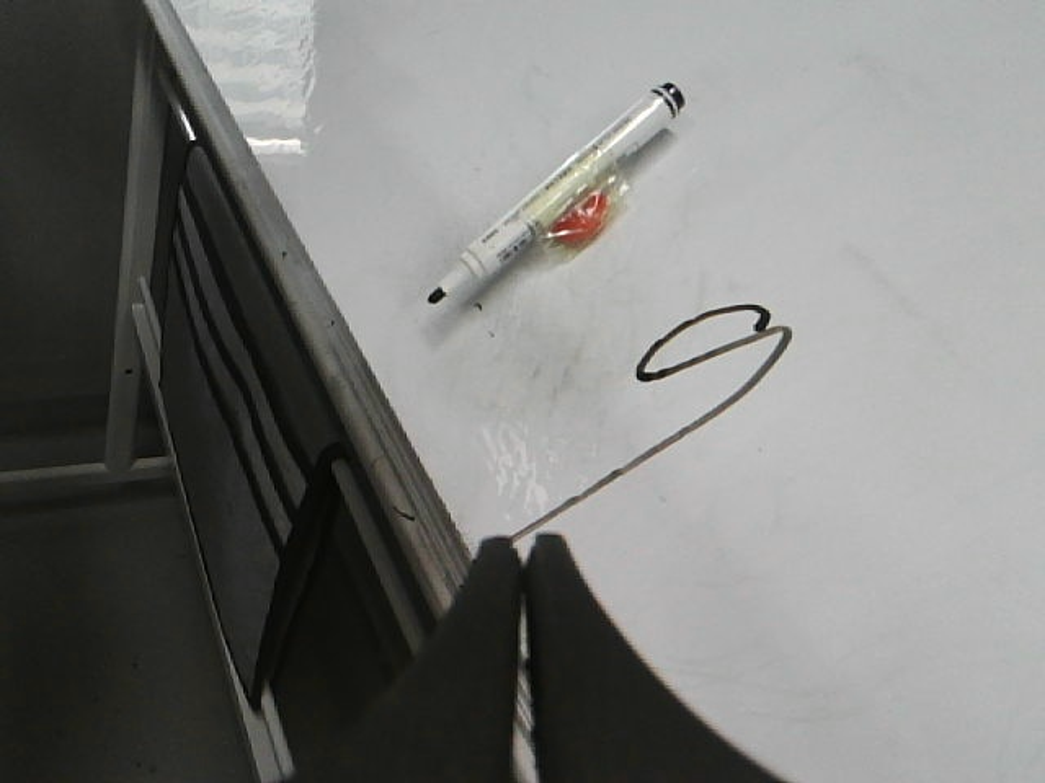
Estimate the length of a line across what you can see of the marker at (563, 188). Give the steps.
Actual size ≈ 13.8 cm
Edge pixels: (432, 302), (679, 89)
Size in pixels = sqrt((679 - 432)^2 + (302 - 89)^2) = 326 px
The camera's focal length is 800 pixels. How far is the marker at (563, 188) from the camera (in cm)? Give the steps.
Distance = focal length * actual size / size in pixels = 800 * 13.8 / 326 = 33.9 cm
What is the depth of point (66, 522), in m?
1.222
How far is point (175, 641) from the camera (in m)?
1.138
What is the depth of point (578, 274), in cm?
34.1
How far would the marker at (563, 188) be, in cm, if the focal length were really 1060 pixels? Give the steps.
Distance = focal length * actual size / size in pixels = 1060 * 13.8 / 326 = 44.9 cm
